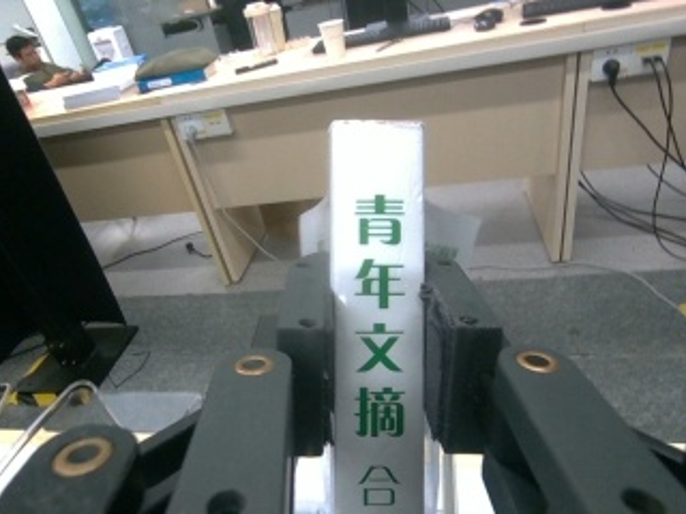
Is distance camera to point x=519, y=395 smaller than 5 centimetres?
No
